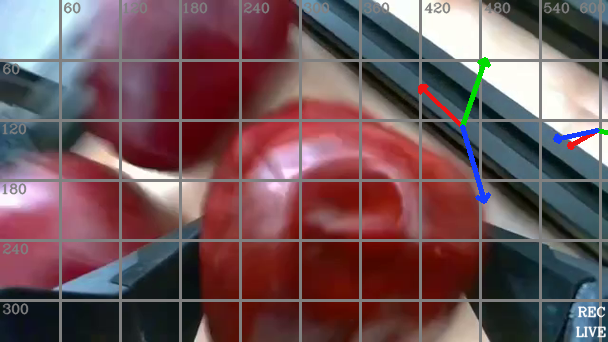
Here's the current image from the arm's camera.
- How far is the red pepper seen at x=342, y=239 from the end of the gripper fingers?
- 48 millimetres
